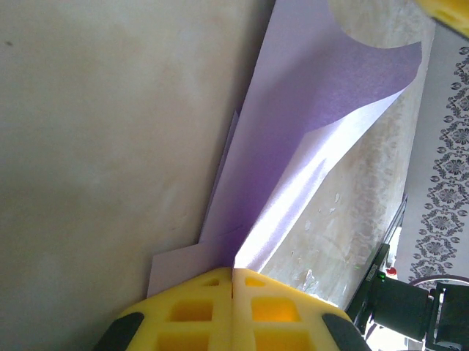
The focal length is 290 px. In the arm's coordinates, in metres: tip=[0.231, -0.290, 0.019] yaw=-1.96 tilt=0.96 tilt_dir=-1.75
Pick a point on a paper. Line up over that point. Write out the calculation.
Paper: pixel (323, 85)
Where the gripper would land: (217, 276)
Gap right in the picture: about 0.044 m
Gap up in the picture: about 0.062 m
Picture right, in the arm's axes = (cos(yaw), sin(yaw)) = (cos(-1.96), sin(-1.96)) = (-0.379, -0.925)
Picture up, in the arm's axes = (-sin(yaw), cos(yaw)) = (0.925, -0.379)
Move = gap right * picture right + gap up * picture up = 0.044 * (-0.379, -0.925) + 0.062 * (0.925, -0.379) = (0.041, -0.064) m
New position = tip + move = (0.231, -0.290) + (0.041, -0.064) = (0.272, -0.354) m
Length of the move = sqrt(0.041^2 + (-0.064)^2) = 0.076 m
Lined up before the move (within 0.02 m)? 0.076 >= 0.02, so no
